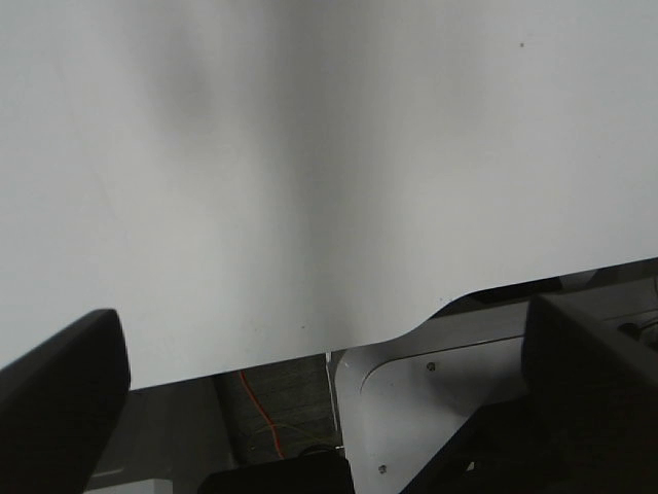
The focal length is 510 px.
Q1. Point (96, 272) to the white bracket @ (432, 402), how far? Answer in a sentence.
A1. The distance is about 419 mm.

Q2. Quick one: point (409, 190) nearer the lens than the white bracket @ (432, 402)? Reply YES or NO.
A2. YES.

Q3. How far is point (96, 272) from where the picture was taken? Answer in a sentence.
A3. I'd estimate 274 mm.

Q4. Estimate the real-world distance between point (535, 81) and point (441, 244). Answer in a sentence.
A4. I'd say 100 mm.

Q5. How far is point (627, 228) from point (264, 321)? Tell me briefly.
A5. Just about 224 mm.

